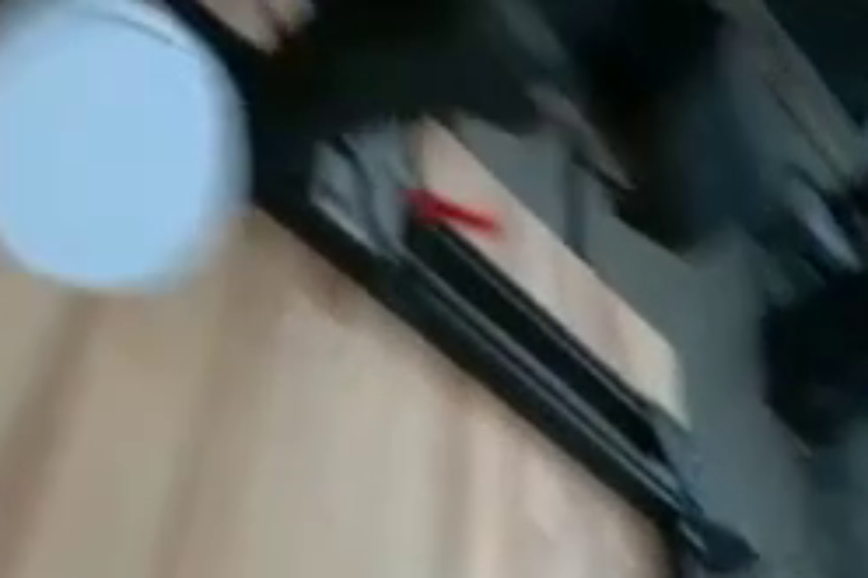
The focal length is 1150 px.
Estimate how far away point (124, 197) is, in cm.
15.3
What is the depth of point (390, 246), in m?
0.58
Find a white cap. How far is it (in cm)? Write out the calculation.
Location: (96, 138)
Opposite edges: (2, 249), (185, 19)
Apparent size = √((185 - 2)² + (249 - 19)²) = 294 px
Real size ≈ 3.9 cm
Depth = focal length × real size / apparent size = 1150 × 3.9 / 294 = 15.3 cm
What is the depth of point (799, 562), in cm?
328.5
